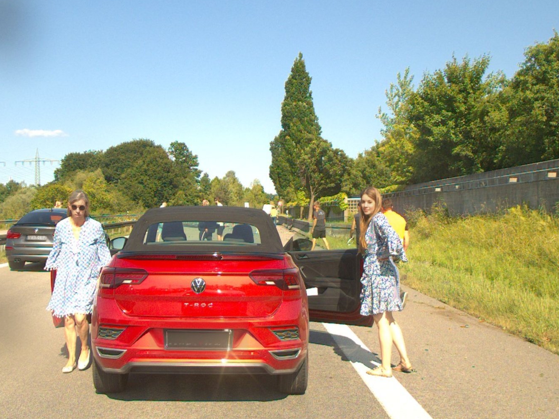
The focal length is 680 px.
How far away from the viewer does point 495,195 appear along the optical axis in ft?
75.0

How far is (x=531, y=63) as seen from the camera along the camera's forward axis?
21662 millimetres

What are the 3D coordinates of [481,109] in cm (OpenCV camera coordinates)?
(809, -383, 2754)

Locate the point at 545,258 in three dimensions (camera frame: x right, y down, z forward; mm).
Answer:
(5932, 1040, 15427)

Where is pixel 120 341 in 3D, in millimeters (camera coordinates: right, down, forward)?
(-1180, 936, 4982)

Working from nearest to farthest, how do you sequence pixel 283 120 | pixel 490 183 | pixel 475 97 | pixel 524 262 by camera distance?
1. pixel 524 262
2. pixel 490 183
3. pixel 475 97
4. pixel 283 120

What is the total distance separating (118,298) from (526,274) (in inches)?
468

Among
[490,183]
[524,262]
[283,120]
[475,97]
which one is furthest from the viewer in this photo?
[283,120]

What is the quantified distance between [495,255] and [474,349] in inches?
410

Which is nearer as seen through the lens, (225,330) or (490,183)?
(225,330)

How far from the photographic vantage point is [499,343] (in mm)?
8055

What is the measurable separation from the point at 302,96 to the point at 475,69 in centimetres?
3604

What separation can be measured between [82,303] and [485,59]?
25.2 m

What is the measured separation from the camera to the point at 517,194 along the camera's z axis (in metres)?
21.2

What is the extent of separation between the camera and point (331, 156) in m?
51.3

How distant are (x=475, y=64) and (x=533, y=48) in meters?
7.35

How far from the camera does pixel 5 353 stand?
7.05 metres

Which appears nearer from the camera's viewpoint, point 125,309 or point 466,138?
point 125,309

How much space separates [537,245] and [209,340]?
12.9 metres

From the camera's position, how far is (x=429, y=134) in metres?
29.6

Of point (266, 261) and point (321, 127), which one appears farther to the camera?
point (321, 127)

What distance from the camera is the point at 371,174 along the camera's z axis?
50438mm

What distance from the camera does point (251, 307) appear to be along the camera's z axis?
5059 millimetres
